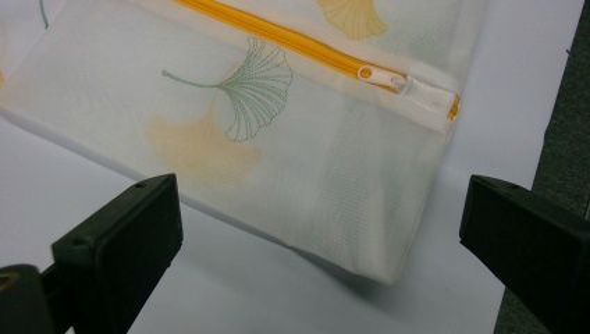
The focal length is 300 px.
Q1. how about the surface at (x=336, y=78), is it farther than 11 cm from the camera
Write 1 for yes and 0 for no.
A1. 1

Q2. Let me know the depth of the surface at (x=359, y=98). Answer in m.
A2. 0.15 m

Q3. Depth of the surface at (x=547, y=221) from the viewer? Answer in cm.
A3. 6 cm

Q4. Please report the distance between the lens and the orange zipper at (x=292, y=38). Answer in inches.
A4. 6 in

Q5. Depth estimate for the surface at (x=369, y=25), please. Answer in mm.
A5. 160 mm

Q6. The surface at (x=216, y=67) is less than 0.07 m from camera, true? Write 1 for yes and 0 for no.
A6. 0

